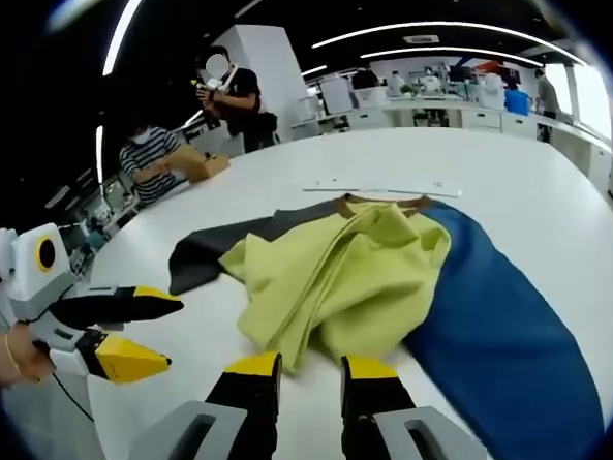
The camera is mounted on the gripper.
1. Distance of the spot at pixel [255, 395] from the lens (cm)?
6.3 centimetres
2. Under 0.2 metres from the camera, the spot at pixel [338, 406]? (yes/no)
Yes
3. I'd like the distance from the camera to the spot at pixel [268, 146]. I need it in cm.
144.6 centimetres
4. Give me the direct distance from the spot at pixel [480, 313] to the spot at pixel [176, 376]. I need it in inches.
11.4 inches
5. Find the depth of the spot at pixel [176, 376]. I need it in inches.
6.2 inches
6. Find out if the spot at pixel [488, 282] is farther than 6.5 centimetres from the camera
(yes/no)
Yes
